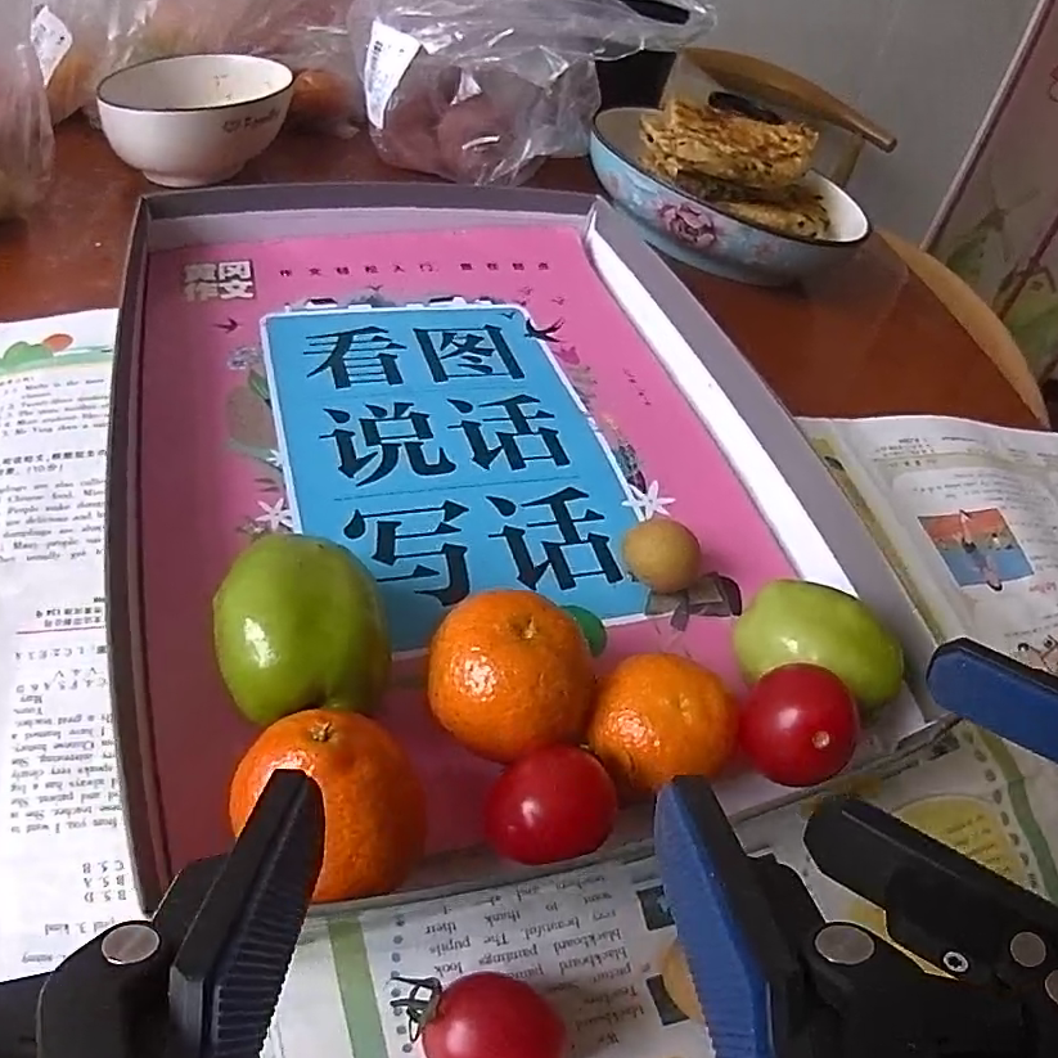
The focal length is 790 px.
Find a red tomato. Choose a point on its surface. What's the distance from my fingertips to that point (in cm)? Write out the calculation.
Where the fingertips would meet: at (495, 791), depth ≈ 13.1 cm
Red tomato: at (552, 805), depth ≈ 16.6 cm
Ahead = object depth - fingertip depth = 16.6 - 13.1 = 3.5 cm
Right of the fingertips ≈ 1.2 cm
Down from the fingertips ≈ 1.2 cm
Straight-line distance = √(ahead² + right² + down²) = √(3.5² + 1.2² + 1.2²) = 3.9 cm
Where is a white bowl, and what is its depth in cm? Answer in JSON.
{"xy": [188, 120], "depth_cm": 33.2}
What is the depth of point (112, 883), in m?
0.170
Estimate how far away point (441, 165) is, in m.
0.425
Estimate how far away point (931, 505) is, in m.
0.335
